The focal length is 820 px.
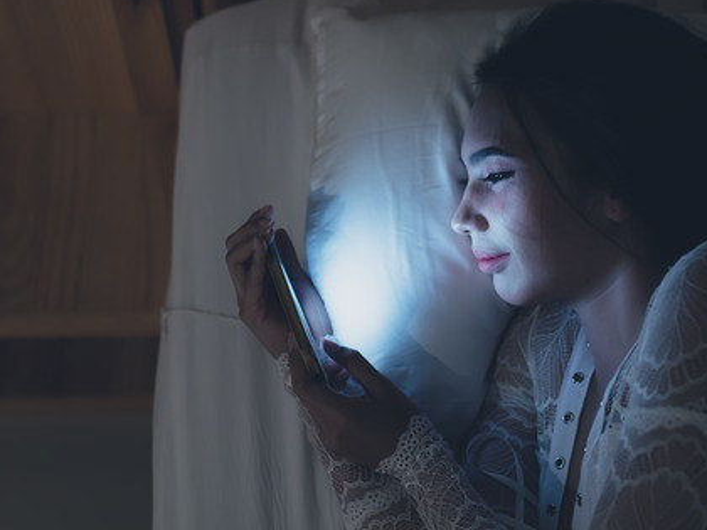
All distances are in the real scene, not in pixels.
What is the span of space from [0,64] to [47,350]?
0.57m

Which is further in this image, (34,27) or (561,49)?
(34,27)

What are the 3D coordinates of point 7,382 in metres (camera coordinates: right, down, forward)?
(-0.69, 0.24, 1.62)

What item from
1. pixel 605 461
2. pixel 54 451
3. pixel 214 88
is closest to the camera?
pixel 605 461

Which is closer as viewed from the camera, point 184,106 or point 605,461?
point 605,461

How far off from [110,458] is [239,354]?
0.63 metres

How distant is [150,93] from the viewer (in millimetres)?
1555

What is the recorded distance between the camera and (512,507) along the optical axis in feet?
3.43

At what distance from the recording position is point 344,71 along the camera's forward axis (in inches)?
47.6

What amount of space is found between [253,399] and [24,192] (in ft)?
2.24

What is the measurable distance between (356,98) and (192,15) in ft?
1.55

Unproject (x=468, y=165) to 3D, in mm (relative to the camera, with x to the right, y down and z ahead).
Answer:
(143, -123, 1034)

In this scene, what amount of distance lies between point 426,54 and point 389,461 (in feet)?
1.88

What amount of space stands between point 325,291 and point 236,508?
12.0 inches

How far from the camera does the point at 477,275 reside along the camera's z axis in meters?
1.11

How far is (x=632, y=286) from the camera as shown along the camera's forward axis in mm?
978

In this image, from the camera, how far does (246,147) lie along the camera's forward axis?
127 centimetres

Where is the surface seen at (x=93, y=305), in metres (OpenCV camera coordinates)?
(-0.44, 0.07, 1.38)

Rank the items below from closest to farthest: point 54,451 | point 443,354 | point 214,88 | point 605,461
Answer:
point 605,461 < point 443,354 < point 214,88 < point 54,451

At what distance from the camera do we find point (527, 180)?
3.17ft

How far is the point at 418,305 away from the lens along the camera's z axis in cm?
111

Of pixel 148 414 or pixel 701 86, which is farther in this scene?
pixel 148 414

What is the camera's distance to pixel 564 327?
1105 mm
